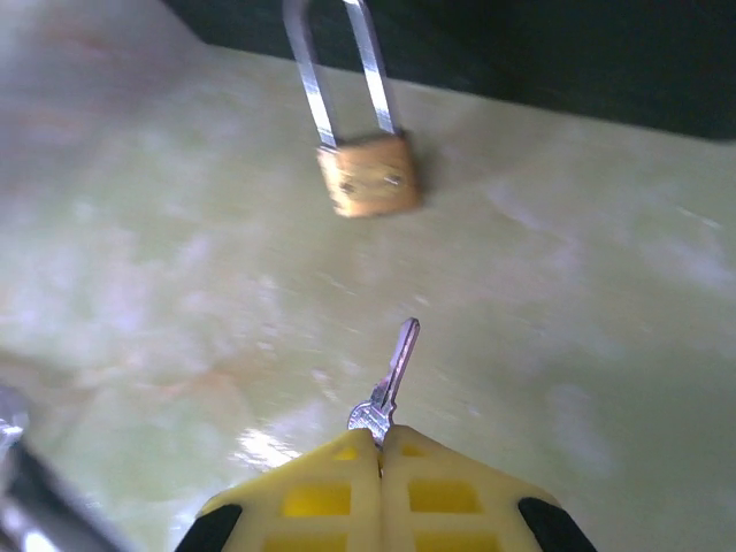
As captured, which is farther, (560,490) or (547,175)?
(547,175)

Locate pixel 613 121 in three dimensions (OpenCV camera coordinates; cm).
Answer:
(7.6, -4.9, 14.0)

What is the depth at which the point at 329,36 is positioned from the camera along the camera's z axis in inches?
6.44

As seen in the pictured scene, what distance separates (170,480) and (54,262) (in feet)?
0.43

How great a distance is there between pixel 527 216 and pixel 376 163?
0.05 m

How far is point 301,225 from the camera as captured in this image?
176 millimetres

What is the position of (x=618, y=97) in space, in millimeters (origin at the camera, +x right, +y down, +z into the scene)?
(71, -51, 127)

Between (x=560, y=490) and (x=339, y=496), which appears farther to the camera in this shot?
(x=560, y=490)

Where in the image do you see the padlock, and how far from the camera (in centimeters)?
[366, 175], 14.7 centimeters

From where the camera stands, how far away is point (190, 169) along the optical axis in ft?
0.67

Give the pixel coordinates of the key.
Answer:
(391,373)

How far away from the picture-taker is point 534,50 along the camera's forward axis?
0.406 feet

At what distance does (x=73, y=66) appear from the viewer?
0.858ft

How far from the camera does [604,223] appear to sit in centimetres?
13.5

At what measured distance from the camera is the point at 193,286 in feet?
0.62

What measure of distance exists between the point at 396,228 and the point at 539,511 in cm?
11.3

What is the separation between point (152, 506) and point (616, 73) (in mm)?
215

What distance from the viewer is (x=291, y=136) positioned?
0.616ft

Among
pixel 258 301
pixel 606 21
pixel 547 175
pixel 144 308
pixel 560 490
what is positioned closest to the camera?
pixel 606 21
